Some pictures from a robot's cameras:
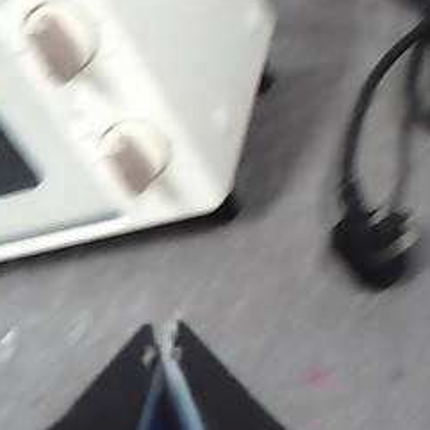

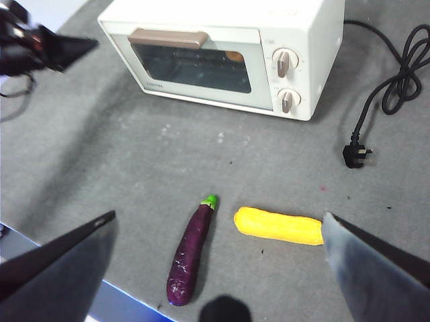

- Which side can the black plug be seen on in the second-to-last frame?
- right
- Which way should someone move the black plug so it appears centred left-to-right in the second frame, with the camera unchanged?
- left
